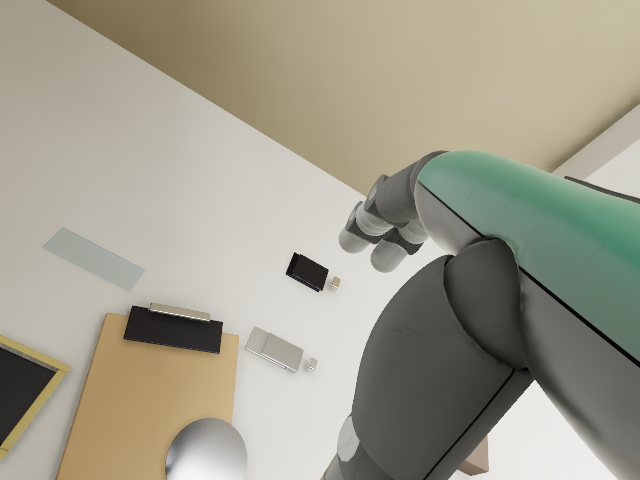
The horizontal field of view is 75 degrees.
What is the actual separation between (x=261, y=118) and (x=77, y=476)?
0.827 meters

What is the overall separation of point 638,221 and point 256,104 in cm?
97.1

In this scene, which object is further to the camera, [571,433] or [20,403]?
[571,433]

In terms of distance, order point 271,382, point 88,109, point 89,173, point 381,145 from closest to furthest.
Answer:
1. point 271,382
2. point 89,173
3. point 88,109
4. point 381,145

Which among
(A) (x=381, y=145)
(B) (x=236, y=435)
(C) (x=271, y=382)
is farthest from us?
(A) (x=381, y=145)

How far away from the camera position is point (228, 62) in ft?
3.015

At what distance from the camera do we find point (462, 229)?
0.111 meters

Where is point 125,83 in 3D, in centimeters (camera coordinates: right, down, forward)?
(-27.0, -21.8, 58.1)

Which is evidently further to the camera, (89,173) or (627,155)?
(627,155)

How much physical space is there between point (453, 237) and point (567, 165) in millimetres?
874

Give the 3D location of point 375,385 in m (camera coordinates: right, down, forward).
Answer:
(0.014, 0.037, 0.105)

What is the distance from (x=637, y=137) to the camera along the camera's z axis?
712mm

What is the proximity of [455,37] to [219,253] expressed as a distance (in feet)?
1.996

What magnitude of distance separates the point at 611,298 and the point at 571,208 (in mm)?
24

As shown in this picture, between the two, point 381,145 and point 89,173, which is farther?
point 381,145

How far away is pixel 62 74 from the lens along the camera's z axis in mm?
537

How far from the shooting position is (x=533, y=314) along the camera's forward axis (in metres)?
0.080

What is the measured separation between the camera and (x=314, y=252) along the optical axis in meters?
0.571

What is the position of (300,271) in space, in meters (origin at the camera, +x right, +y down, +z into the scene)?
(-0.025, 0.040, 0.531)

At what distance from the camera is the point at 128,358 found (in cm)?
37.7

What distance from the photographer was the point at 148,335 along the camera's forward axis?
39.2 centimetres

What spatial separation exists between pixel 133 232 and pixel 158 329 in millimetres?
121

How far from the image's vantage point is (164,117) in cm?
58.0
